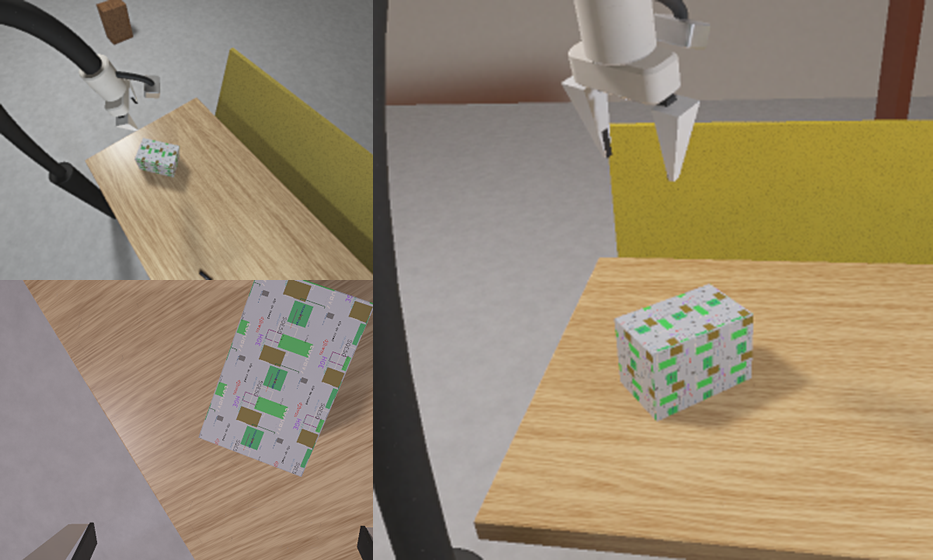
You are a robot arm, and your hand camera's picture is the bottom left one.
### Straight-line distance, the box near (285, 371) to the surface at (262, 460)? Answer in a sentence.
The distance of the box near (285, 371) from the surface at (262, 460) is about 7.3 cm.

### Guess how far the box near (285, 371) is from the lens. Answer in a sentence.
The image puts the box near (285, 371) at a depth of 28.9 cm.

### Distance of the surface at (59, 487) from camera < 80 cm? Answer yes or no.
No.

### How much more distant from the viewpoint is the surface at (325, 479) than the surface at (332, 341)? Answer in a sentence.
Along the viewing axis, the surface at (325, 479) lies beyond the surface at (332, 341) by 11.5 cm.

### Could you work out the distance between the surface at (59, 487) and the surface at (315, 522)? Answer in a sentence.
The 3D distance between the surface at (59, 487) and the surface at (315, 522) comes to 106.6 cm.

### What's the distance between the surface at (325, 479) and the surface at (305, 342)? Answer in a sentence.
The Euclidean distance from the surface at (325, 479) to the surface at (305, 342) measures 17.3 cm.

